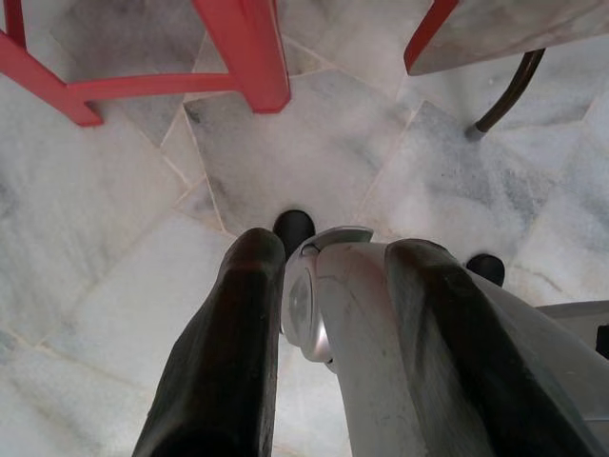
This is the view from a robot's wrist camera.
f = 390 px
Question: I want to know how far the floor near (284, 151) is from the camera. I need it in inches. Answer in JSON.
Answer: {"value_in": 24.5}

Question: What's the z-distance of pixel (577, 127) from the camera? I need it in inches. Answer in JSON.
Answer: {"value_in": 25.5}

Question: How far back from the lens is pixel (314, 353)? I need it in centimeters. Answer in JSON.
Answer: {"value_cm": 27.0}

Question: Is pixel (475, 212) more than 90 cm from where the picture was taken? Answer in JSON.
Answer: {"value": false}

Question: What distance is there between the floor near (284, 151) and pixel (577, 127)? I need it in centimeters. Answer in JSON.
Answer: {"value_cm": 49.3}

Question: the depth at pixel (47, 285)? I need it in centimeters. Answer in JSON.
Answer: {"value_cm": 61.7}

